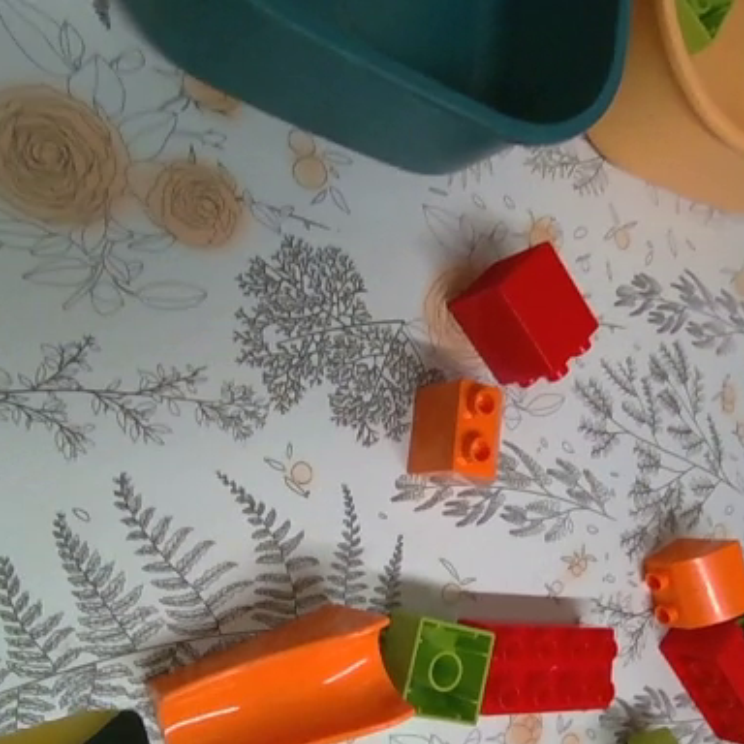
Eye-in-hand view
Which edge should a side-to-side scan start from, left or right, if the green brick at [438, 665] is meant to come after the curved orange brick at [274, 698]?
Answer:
left
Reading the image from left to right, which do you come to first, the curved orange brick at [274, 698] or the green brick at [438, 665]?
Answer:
the curved orange brick
